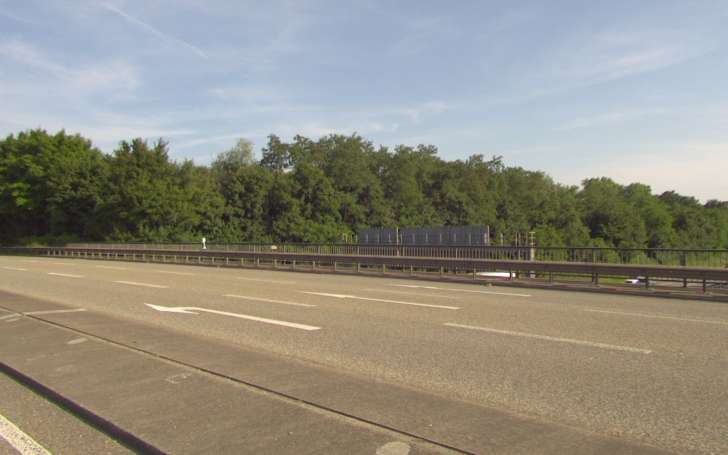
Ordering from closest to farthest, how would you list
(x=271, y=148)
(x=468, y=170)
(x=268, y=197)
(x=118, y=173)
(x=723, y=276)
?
(x=723, y=276) < (x=118, y=173) < (x=268, y=197) < (x=271, y=148) < (x=468, y=170)

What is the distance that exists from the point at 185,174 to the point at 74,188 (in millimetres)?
13256

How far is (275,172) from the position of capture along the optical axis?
60.0 m

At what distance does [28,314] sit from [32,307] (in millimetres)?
899

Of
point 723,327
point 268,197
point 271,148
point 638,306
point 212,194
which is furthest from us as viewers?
point 271,148

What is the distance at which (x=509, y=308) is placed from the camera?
10875 mm

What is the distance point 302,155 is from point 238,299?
4937cm

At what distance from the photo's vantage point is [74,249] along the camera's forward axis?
44570mm

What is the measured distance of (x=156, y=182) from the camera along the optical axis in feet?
158

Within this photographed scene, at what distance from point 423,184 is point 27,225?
4659cm

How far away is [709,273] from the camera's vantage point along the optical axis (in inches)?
509

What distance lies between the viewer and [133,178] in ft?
153

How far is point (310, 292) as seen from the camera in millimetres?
14388

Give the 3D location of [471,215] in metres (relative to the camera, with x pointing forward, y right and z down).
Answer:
(73.36, 14.57, -1.55)

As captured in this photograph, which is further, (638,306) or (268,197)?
(268,197)

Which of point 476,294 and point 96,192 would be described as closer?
point 476,294

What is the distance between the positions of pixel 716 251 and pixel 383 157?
5587 centimetres

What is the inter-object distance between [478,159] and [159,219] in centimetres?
4613

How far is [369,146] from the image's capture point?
66237 millimetres

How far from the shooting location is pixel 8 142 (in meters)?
55.9

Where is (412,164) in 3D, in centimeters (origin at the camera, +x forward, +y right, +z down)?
(6665, 601, -764)

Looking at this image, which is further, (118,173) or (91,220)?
(91,220)

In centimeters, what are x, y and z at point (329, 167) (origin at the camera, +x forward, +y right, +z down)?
(6172, -387, -662)
